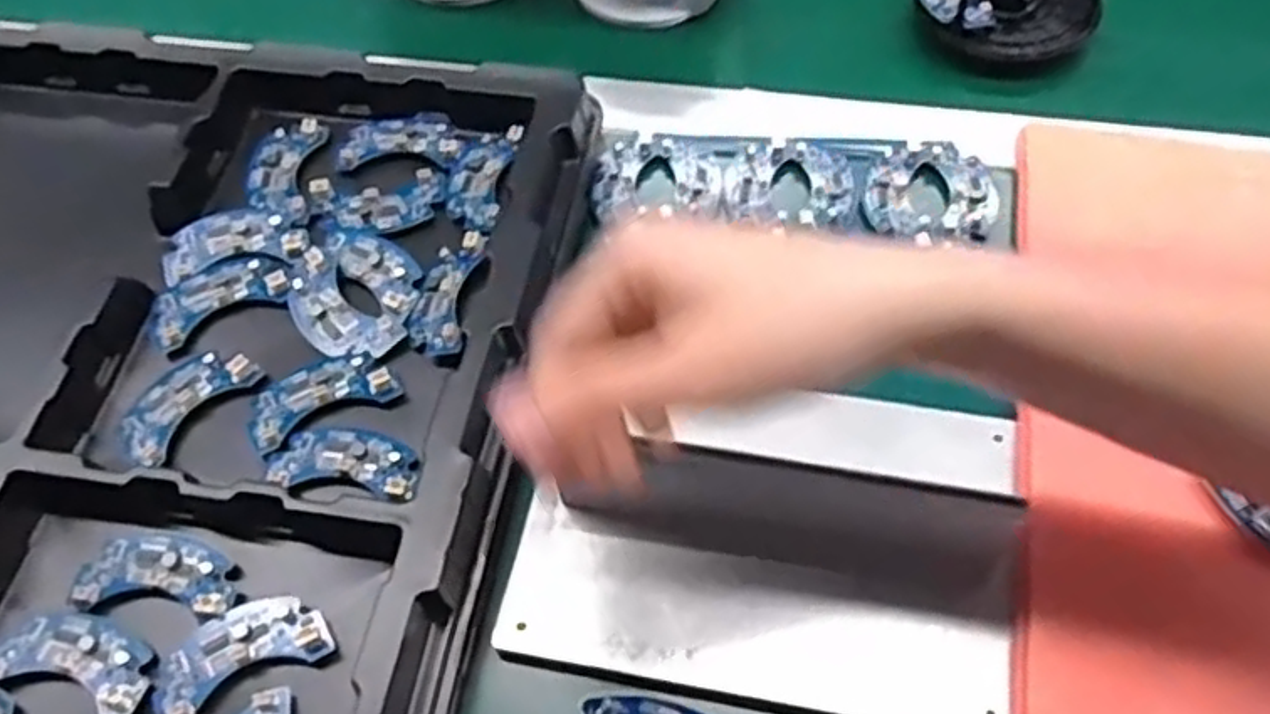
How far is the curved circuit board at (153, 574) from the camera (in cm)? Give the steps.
Edge pixels: (72, 584), (237, 596)
True span ≈ 6.4 cm
Apparent span = √((237 − 72)² + (596 − 584)²) = 165 px
Focal length ≈ 940 px
Depth = focal length × true span ÷ apparent span = 940 × 6.4 ÷ 165 = 36.5 cm
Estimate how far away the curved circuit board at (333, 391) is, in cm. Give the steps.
Edge pixels: (248, 429), (390, 370)
True span ≈ 6.6 cm
Apparent span = √((390 − 248)² + (429 − 370)²) = 154 px
Depth = focal length × true span ÷ apparent span = 940 × 6.6 ÷ 154 = 40.3 cm
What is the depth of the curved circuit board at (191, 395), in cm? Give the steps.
Edge pixels: (123, 461), (245, 356)
True span ≈ 7.0 cm
Apparent span = √((245 − 123)² + (461 − 356)²) = 161 px
Depth = focal length × true span ÷ apparent span = 940 × 7.0 ÷ 161 = 40.9 cm
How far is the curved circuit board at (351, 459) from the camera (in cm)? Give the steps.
Edge pixels: (262, 458), (420, 474)
True span ≈ 6.5 cm
Apparent span = √((420 − 262)² + (474 − 458)²) = 159 px
Depth = focal length × true span ÷ apparent span = 940 × 6.5 ÷ 159 = 38.4 cm
